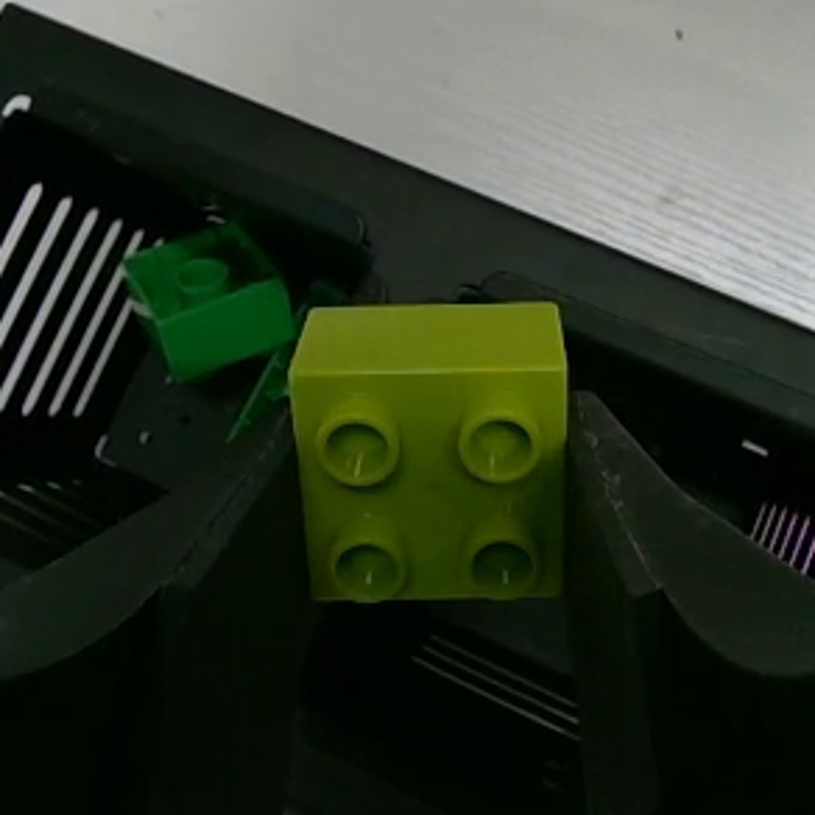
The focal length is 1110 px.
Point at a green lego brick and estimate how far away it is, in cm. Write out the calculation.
Pixel: (428, 408)
Edges: (428, 308), (428, 598)
Size in the image = 598 − 308 = 290 px
Physical size ≈ 3.6 cm
Depth = focal length × physical size ÷ size in the image = 1110 × 3.6 ÷ 290 = 13.8 cm
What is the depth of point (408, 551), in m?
0.136
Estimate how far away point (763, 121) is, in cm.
32.0
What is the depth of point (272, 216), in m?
0.202
